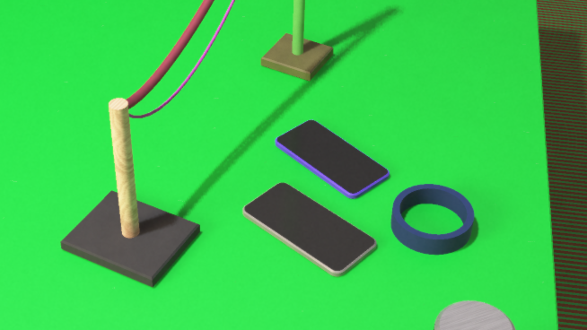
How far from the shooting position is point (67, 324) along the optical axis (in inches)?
42.90

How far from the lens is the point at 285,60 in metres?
1.43

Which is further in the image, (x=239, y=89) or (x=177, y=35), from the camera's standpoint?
(x=177, y=35)

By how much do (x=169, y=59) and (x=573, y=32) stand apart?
1868mm

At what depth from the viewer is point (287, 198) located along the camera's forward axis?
123.2cm

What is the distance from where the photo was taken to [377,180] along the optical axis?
126.1 cm

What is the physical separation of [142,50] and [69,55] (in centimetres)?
9.9

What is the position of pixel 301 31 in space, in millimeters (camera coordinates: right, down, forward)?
(10, -178, 1420)

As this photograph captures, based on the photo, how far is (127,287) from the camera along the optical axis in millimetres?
1131

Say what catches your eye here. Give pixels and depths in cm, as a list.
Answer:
- phone (332, 159): 128.9 cm

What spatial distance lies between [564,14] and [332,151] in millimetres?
1715

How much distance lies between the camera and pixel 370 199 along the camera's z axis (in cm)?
124.7

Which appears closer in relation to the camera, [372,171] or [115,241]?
[115,241]

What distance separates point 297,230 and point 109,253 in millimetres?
209

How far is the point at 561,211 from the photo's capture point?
223.7 centimetres

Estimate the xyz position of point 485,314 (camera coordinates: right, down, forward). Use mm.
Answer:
(175, 136, 969)

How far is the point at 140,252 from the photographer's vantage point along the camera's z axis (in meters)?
1.15

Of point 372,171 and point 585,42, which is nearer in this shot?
point 372,171
